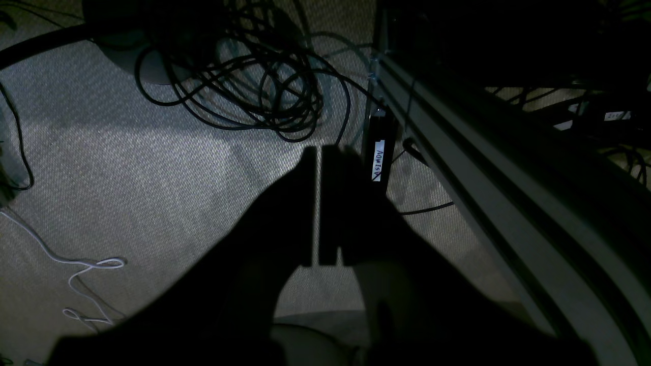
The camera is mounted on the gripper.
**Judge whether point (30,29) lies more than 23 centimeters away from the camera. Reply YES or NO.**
YES

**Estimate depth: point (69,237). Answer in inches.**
27.2 inches

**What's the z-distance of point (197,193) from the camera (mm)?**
633 millimeters

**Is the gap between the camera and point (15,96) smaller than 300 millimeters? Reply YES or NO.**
NO

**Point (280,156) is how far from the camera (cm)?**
59.3 centimeters

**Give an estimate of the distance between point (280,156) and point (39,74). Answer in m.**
0.465 meters

